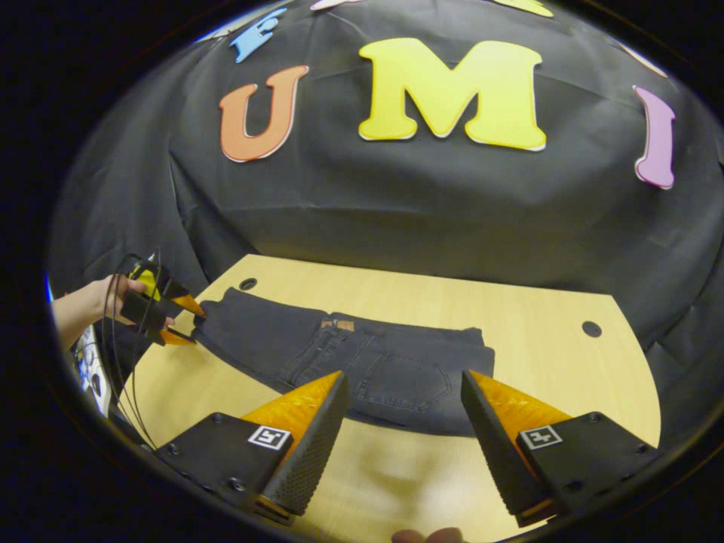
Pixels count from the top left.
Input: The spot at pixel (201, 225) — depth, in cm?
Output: 78.2 centimetres
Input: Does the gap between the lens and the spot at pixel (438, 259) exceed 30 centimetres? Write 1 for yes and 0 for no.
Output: 1
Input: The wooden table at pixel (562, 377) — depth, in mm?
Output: 278 millimetres
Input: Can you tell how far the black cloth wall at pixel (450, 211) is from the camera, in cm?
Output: 46.2 centimetres
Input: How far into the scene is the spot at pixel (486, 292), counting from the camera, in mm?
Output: 514 millimetres
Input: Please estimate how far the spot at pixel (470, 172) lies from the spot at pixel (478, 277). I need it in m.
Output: 0.289 metres
